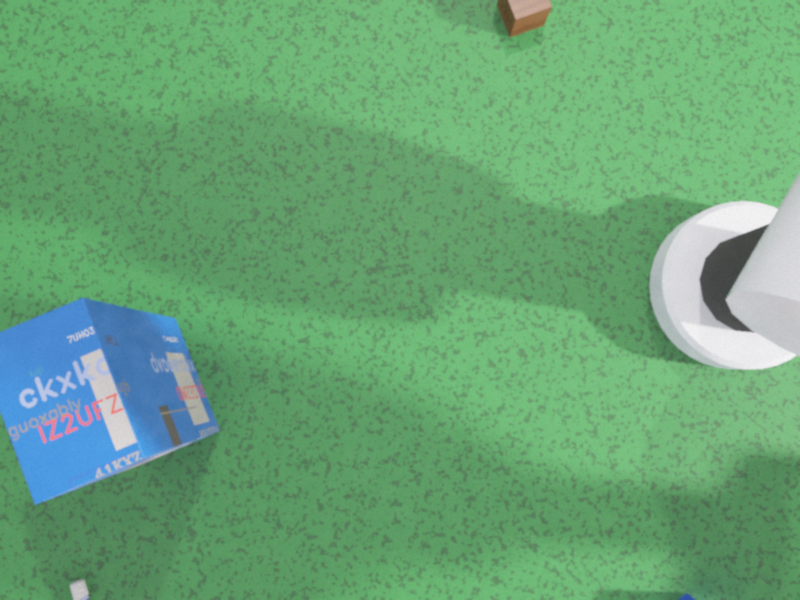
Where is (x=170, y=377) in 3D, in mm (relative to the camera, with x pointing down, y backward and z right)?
(54, -495, -160)

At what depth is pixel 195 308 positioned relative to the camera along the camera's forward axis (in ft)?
1.872

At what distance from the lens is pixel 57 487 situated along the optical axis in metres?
0.390

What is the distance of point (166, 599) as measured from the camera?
549 millimetres

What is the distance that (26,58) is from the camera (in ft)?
1.935

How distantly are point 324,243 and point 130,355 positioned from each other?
0.630ft

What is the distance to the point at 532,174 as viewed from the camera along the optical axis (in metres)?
0.583

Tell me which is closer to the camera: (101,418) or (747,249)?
(101,418)

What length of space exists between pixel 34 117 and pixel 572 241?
1.490ft

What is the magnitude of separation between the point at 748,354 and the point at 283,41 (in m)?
0.447

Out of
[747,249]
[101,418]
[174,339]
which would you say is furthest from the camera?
[174,339]

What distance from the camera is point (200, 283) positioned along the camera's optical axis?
22.54 inches

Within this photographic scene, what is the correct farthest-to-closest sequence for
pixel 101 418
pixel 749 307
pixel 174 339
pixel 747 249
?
pixel 174 339
pixel 747 249
pixel 749 307
pixel 101 418

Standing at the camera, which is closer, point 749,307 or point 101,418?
point 101,418

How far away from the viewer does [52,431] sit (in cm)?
39.3

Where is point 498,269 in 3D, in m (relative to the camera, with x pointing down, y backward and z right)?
(-0.025, -0.575, 0.080)

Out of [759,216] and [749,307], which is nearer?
[749,307]

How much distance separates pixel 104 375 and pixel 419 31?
14.92 inches

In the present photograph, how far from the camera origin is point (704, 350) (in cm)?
53.6

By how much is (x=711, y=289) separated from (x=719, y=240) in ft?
0.151

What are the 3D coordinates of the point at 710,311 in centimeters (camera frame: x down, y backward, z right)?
(0.9, -53.7, 23.5)

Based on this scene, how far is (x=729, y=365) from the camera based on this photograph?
1.762 feet

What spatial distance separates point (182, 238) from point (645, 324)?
1.251ft
